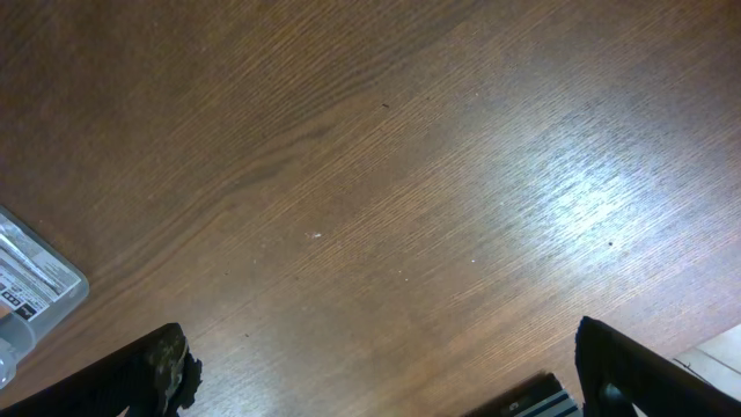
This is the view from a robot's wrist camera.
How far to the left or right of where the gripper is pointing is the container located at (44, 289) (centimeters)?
24.2 centimetres left
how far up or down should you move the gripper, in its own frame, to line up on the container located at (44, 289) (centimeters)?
10.0 centimetres down
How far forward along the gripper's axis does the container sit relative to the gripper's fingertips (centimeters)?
approx. 15.4 centimetres
